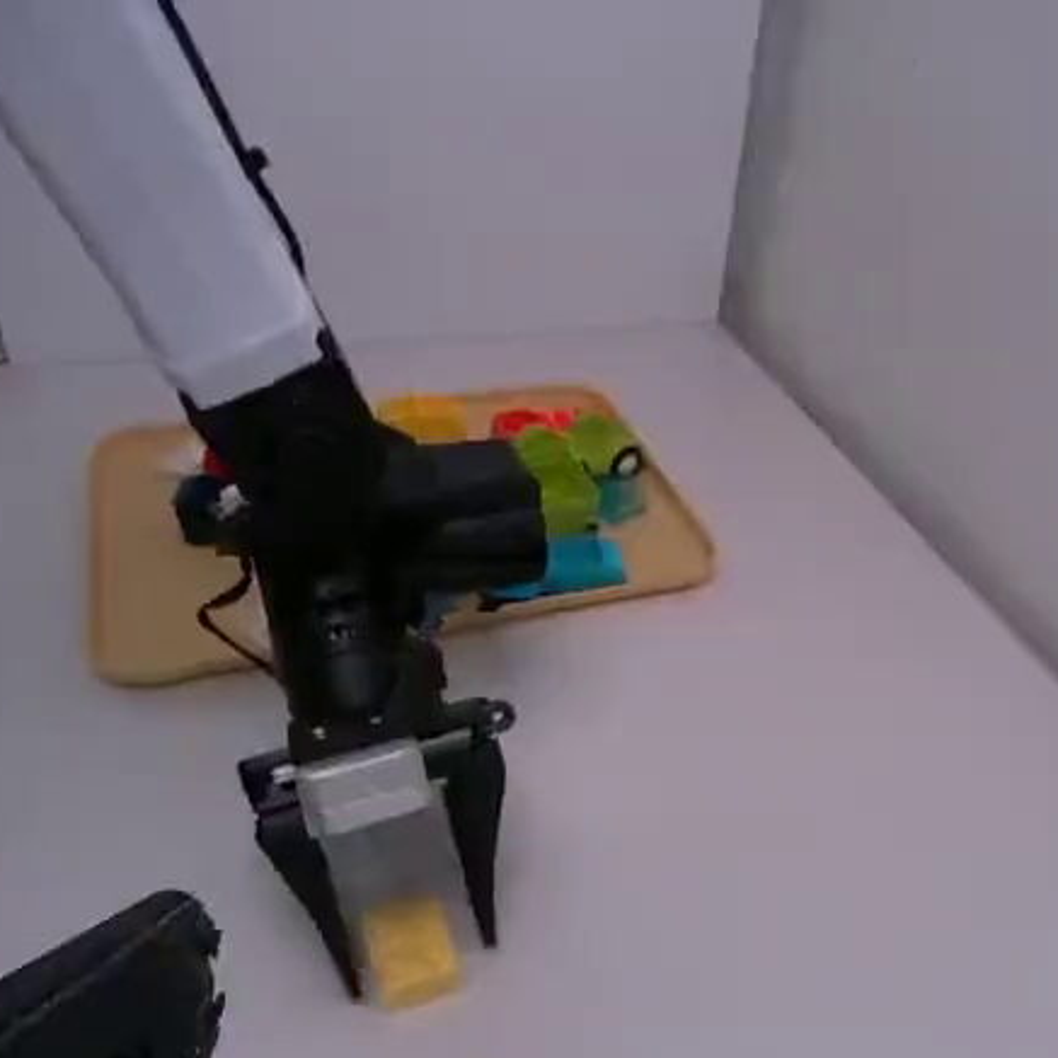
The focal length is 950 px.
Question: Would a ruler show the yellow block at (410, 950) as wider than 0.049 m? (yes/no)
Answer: No

